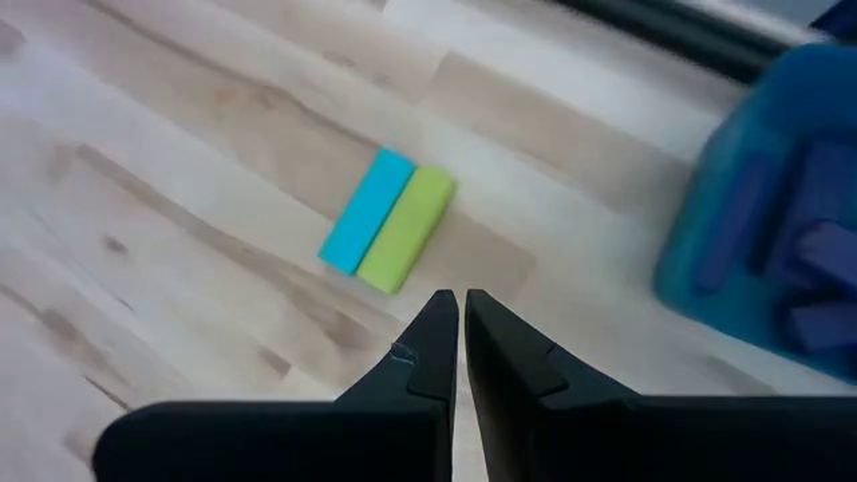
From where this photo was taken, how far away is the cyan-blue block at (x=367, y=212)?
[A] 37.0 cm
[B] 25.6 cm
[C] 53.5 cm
[B] 25.6 cm
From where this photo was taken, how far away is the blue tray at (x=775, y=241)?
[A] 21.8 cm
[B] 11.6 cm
[A] 21.8 cm
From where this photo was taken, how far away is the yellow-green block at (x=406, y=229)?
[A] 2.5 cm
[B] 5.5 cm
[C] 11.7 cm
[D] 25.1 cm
[D] 25.1 cm
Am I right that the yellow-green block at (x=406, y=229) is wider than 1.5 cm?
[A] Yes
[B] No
[A] Yes
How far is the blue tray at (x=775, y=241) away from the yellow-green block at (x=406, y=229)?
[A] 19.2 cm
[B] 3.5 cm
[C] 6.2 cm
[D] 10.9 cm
[A] 19.2 cm
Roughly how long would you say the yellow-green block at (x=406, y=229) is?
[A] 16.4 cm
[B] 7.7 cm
[B] 7.7 cm
